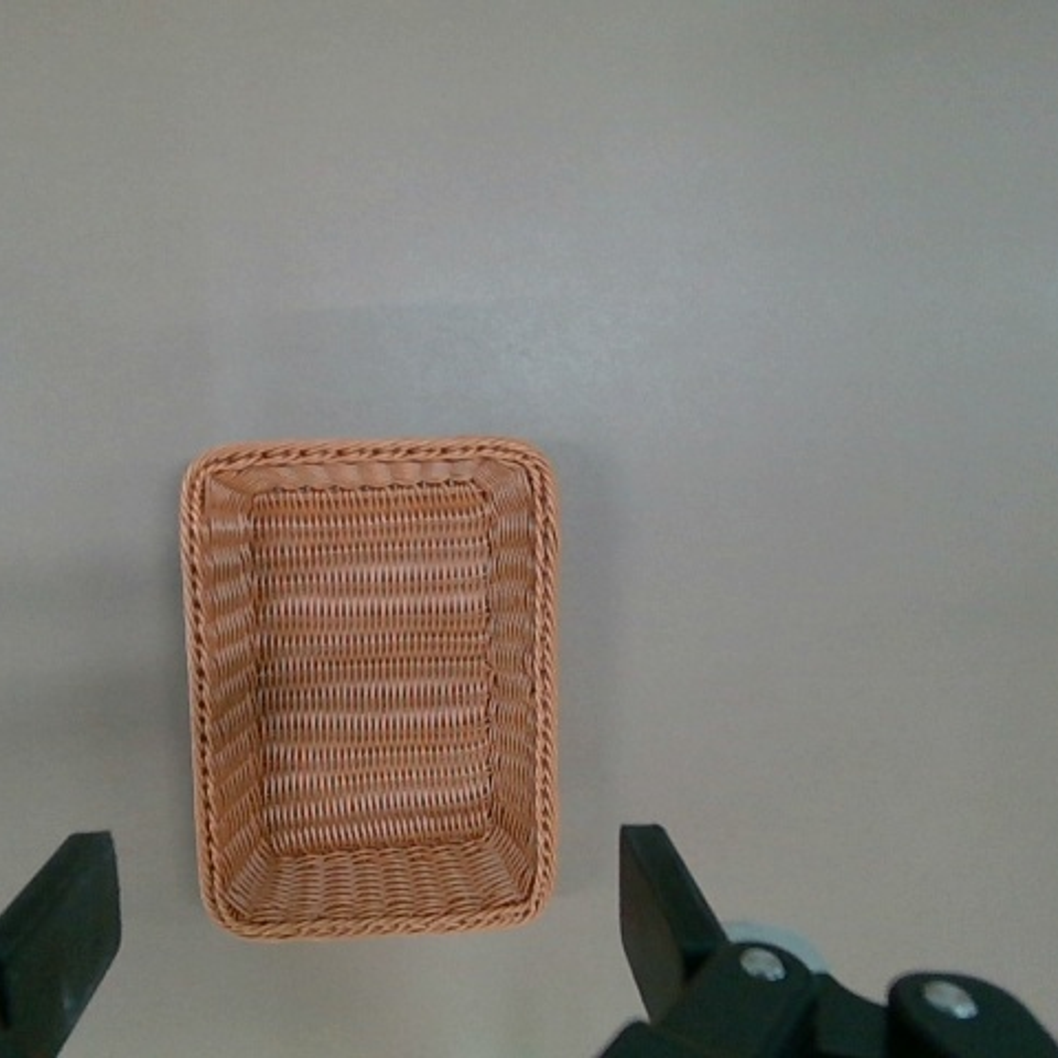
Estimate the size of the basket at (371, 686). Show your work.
Actual size ≈ 34.0 cm
Edges: (368, 443), (374, 932)
Size in pixels = √((374 - 368)² + (932 - 443)²) = 489 px
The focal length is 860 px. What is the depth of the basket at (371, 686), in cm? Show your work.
Distance = focal length × actual size / size in pixels = 860 × 34.0 / 489 = 59.8 cm
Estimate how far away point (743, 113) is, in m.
0.585
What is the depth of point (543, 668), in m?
0.569
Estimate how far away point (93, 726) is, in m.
0.625
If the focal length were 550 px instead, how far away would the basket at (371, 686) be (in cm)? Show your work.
Distance = focal length × actual size / size in pixels = 550 × 34.0 / 489 = 38.2 cm
